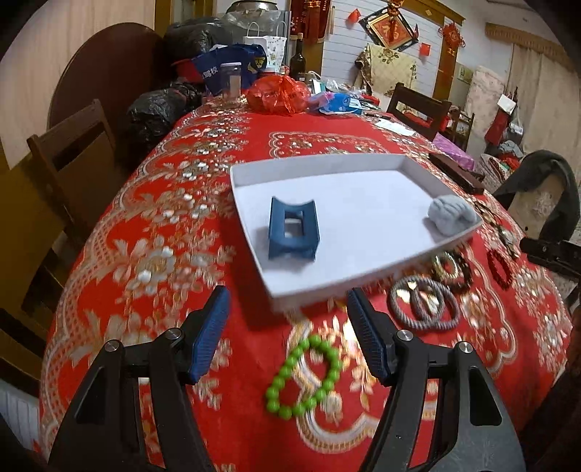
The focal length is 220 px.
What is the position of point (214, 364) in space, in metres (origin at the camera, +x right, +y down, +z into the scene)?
(-0.056, 0.097, 0.146)

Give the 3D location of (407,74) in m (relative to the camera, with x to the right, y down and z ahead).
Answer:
(1.598, -2.167, 2.044)

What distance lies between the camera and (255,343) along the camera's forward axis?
0.533ft

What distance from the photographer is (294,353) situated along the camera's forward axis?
153 millimetres

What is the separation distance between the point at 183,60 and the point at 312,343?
1412mm

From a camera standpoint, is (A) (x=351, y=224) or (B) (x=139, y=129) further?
(B) (x=139, y=129)

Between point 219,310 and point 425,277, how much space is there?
19.8cm

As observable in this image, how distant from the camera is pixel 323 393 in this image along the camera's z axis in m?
0.129

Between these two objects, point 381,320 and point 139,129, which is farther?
point 139,129

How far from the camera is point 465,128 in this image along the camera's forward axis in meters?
2.207

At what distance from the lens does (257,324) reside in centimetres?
17.5

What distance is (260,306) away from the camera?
18.6 centimetres

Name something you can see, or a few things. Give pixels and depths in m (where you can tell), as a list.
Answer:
- grey rope bracelet [423, 303]
- green bead bracelet [304, 377]
- red bead bracelet [499, 267]
- pale blue fluffy scrunchie [452, 214]: 0.236 m
- dark bead bracelet [452, 270]
- white tray [250, 174]: 0.307 m

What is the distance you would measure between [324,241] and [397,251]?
0.287ft

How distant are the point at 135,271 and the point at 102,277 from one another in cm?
4.8

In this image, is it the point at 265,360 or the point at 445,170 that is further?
the point at 445,170

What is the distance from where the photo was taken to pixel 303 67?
775 mm

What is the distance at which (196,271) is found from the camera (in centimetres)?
20.8
